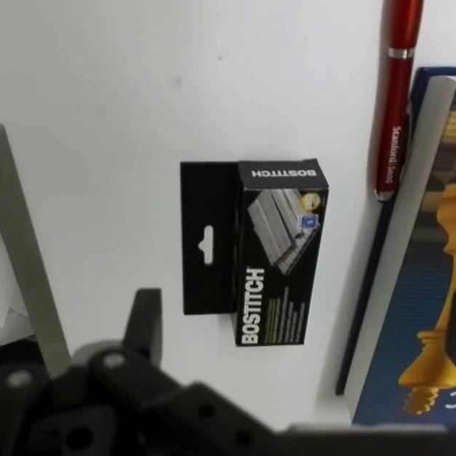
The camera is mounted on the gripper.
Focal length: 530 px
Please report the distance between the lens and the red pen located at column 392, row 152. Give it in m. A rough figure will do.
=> 0.27 m
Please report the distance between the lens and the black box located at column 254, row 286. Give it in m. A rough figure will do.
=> 0.30 m
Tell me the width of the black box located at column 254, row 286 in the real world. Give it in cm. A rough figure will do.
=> 8 cm
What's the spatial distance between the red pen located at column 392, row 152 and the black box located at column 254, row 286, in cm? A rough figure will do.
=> 10 cm
